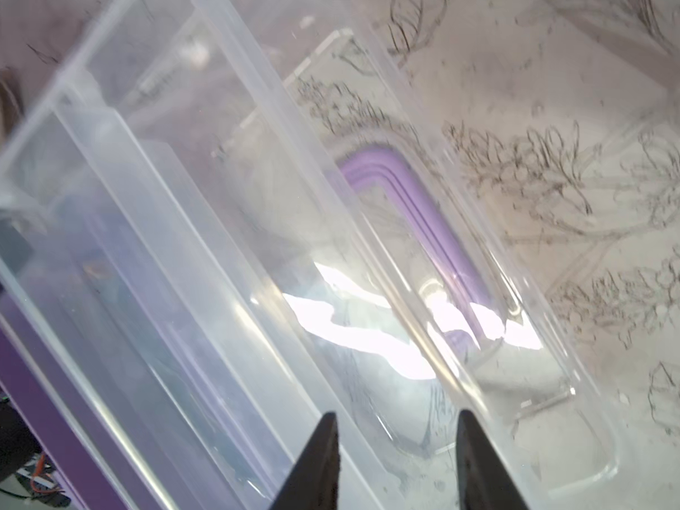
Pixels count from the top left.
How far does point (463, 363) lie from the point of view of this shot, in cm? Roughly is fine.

24

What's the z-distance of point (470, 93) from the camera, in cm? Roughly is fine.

19

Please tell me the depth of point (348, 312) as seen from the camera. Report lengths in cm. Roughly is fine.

26

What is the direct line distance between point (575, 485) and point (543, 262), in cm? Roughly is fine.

14

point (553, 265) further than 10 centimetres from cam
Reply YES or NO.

YES

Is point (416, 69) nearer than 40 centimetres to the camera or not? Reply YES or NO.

YES

